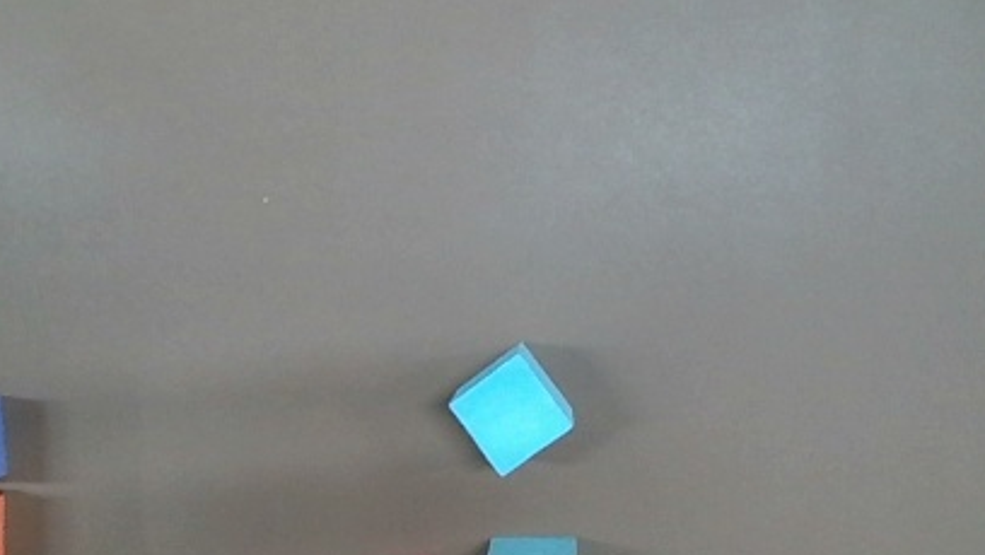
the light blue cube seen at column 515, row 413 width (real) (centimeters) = 6
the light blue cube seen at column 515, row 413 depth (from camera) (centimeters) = 61
